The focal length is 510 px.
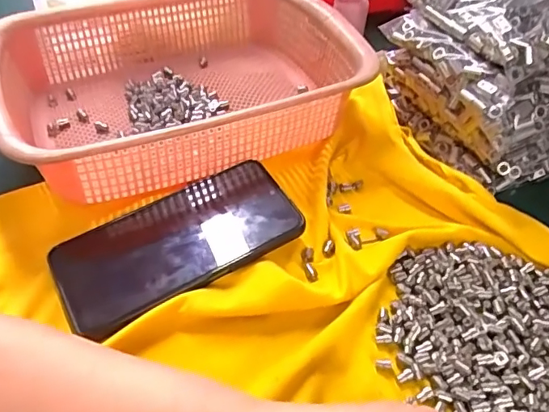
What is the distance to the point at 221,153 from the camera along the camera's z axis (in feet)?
1.268

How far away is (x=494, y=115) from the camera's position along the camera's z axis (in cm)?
35.2

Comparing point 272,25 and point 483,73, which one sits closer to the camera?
point 483,73

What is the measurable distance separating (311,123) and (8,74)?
252mm

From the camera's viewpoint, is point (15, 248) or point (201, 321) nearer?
point (201, 321)

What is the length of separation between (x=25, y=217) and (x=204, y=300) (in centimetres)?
15.3

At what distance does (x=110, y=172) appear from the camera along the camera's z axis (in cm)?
35.3

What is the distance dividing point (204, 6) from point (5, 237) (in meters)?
0.292

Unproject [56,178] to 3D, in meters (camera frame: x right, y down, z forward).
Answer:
(-0.172, -0.021, 0.403)

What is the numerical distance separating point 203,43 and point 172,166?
217 millimetres

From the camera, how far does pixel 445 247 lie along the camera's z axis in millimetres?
375

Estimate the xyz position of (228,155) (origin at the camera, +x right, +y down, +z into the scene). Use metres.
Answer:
(-0.035, -0.039, 0.390)

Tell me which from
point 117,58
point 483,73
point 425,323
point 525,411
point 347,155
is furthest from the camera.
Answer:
point 117,58

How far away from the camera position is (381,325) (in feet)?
1.078

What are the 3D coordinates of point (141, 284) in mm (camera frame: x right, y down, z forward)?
(-85, 50, 327)

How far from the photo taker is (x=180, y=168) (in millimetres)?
380

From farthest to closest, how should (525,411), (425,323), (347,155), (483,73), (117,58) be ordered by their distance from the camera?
1. (117,58)
2. (347,155)
3. (483,73)
4. (425,323)
5. (525,411)

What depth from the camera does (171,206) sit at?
1.318 ft

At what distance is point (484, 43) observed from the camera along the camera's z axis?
367 millimetres

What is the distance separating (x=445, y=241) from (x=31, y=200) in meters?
0.307

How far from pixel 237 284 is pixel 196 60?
0.279 metres

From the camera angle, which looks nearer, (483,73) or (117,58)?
(483,73)

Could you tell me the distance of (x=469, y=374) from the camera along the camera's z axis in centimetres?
30.4
